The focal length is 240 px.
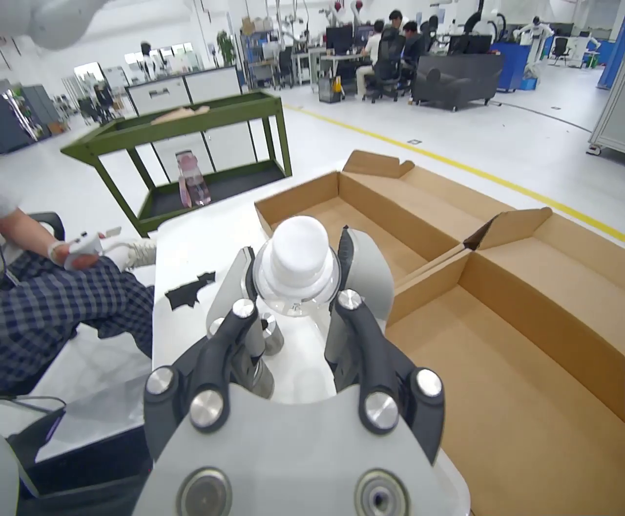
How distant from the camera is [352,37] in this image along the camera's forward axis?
4076mm

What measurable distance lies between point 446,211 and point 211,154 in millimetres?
2091

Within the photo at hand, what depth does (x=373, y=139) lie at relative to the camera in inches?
100.84

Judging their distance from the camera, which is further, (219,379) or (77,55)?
(77,55)

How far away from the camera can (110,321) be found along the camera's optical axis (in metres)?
0.565

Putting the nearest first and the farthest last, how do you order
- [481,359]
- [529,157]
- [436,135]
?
[481,359] < [529,157] < [436,135]

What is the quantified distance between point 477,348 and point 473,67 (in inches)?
160.88

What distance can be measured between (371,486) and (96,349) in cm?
142.3

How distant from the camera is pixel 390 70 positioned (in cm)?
366.8

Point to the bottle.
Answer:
(298, 244)

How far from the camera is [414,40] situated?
3.358 metres

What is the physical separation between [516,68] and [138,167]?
543.7 centimetres

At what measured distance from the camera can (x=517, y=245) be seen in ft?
1.115

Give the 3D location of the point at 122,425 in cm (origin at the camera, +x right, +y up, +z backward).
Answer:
(-39.3, -38.2, -48.2)

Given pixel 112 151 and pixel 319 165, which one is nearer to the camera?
pixel 112 151

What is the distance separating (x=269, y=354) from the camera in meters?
0.317

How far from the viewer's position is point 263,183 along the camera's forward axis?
3.661 ft

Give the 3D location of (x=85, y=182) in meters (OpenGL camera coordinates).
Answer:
(-2.628, 0.827, -2.708)
